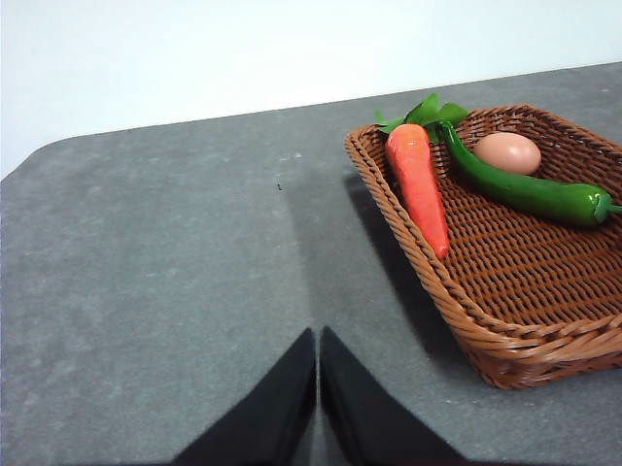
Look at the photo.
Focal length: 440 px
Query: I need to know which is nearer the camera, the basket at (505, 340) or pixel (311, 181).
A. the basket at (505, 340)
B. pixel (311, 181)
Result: A
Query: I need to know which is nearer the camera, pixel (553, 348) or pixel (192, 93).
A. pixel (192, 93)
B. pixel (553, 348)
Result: B
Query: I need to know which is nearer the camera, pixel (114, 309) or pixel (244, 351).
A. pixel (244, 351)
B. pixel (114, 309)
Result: A
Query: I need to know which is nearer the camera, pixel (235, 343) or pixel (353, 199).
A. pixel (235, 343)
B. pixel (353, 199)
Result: A
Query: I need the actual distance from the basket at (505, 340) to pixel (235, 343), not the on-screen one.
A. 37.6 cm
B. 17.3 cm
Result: B
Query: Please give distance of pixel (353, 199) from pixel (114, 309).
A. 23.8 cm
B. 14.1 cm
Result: A
